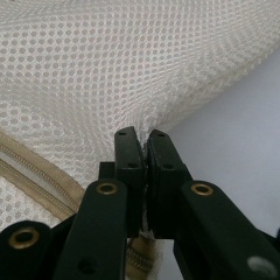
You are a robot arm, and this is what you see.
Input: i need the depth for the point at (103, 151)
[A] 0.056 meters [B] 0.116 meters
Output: B
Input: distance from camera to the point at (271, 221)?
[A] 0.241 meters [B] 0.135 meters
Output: B
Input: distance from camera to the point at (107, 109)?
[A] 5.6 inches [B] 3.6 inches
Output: A
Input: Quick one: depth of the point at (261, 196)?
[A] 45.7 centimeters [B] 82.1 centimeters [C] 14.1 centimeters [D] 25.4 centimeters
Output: C
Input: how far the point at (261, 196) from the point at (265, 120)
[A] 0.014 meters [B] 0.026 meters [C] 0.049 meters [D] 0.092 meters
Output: C
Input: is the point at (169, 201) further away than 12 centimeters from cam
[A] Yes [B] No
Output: B
